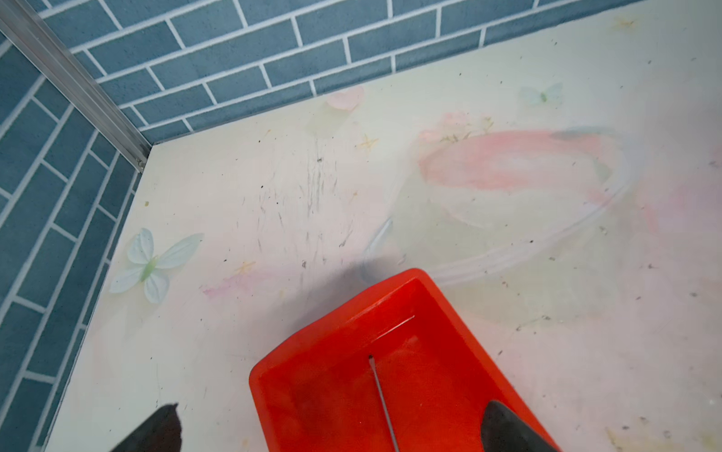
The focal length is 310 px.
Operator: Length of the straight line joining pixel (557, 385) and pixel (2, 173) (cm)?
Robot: 54.0
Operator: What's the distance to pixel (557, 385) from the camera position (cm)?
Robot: 21.3
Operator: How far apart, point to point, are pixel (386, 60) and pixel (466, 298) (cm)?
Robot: 34.5
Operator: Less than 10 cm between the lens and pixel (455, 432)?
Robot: No
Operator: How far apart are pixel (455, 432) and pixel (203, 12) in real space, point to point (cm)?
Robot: 48.7
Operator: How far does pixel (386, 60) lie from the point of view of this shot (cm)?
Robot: 45.3
